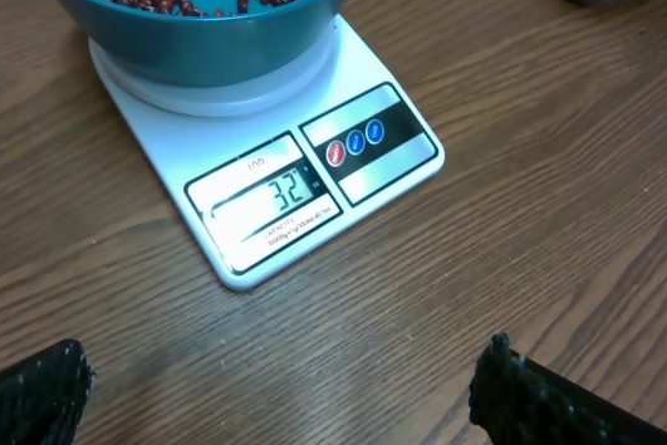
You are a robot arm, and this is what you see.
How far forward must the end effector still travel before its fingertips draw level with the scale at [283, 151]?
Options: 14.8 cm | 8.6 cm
14.8 cm
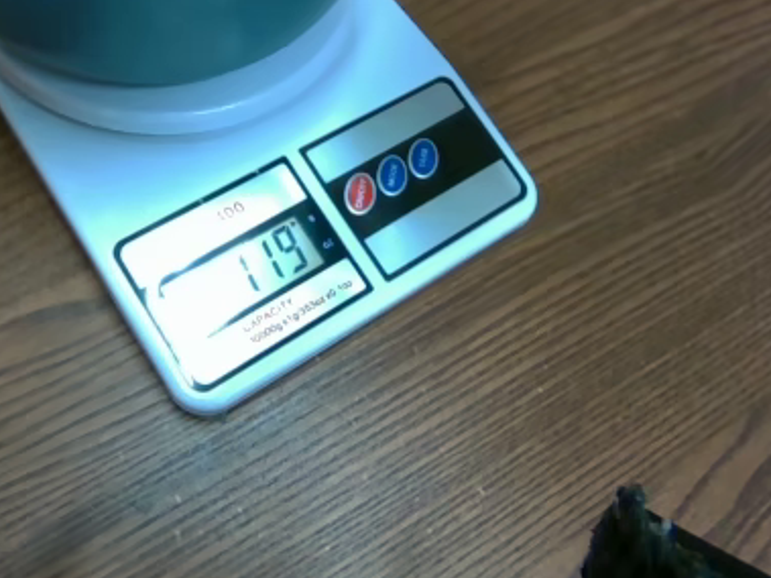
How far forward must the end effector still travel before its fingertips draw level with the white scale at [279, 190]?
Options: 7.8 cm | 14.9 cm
14.9 cm
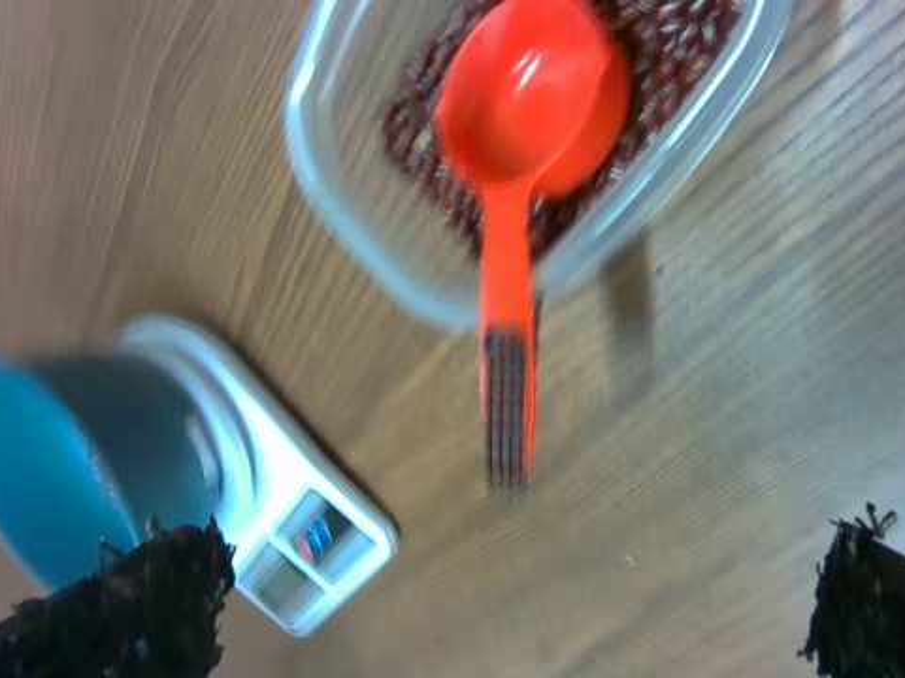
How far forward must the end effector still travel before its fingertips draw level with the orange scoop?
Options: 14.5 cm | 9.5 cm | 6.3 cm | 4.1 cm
14.5 cm
